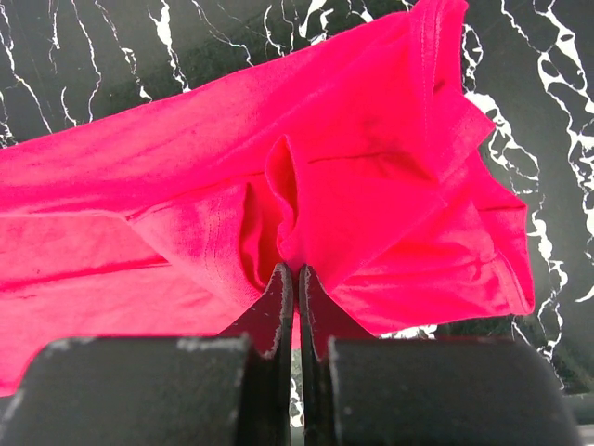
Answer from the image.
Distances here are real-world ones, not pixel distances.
Input: The point at column 503, row 318 from the point at column 568, row 367, distance? A rough figure will do.
Output: 6 cm
Input: The point at column 43, row 304 from the point at column 349, row 262, distance? A rough figure will do.
Output: 33 cm
Input: The point at column 256, row 182 from the point at column 164, row 168, distance? A rough figure will do.
Output: 8 cm
Input: Farther one, the point at column 256, row 182 or the point at column 349, row 262?
Output: The point at column 256, row 182
Input: Of the point at column 568, row 367 and the point at column 43, row 304, which has the smaller depth?
Output: The point at column 568, row 367
Input: Of the point at column 503, row 318 and the point at column 307, row 261, which has the smaller depth?
Output: The point at column 307, row 261
Input: Report the depth value at the point at column 164, row 168. A rough figure will do.
Output: 27 cm
